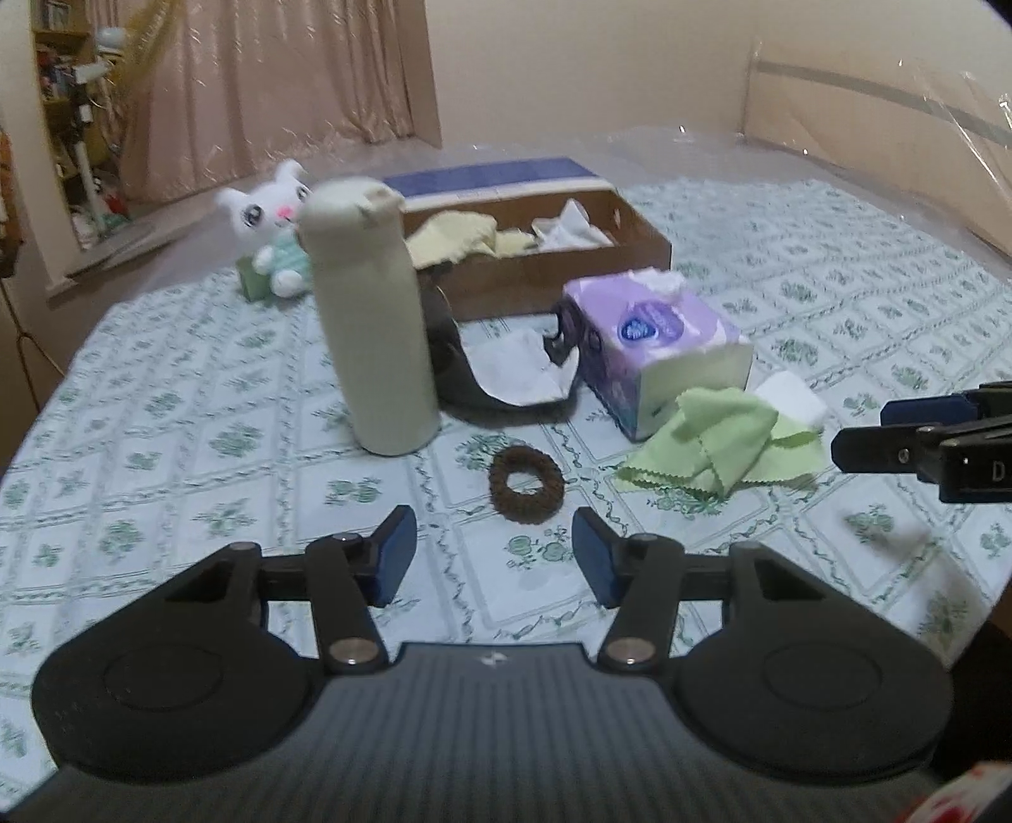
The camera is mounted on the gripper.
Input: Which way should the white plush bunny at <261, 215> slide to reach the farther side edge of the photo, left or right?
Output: right
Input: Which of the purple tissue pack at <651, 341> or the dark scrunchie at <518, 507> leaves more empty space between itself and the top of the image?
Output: the dark scrunchie
